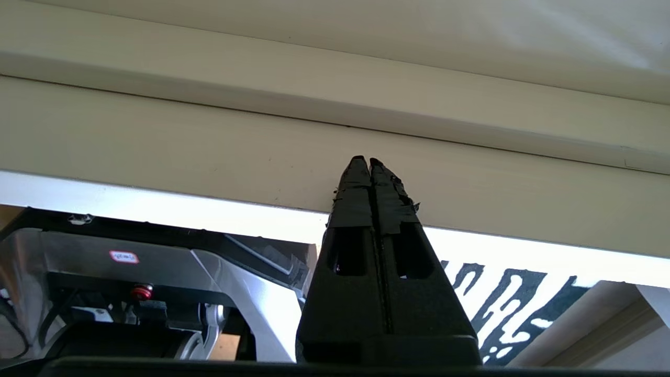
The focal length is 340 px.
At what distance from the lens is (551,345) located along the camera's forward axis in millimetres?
925

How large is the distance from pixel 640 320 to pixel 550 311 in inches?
8.60

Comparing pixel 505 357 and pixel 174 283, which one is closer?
pixel 174 283

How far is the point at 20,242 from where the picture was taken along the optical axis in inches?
16.25

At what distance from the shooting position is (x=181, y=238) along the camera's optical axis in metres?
0.412

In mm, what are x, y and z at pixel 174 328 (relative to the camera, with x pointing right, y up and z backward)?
(-251, -214, -516)

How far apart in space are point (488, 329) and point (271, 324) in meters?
0.635

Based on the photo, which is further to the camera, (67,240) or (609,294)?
(609,294)

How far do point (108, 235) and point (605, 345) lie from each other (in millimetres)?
1156

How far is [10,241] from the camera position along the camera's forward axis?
41.0cm

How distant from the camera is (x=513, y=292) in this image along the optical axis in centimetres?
79.9

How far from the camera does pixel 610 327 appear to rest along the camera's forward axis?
0.875 m

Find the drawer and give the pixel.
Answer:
(262, 152)

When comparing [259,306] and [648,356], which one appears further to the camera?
[648,356]

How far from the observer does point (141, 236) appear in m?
0.409

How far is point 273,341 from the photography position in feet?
1.762

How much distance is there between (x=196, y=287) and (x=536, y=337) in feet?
2.921

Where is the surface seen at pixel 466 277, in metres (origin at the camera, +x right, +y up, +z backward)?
(0.308, -0.210, -0.797)
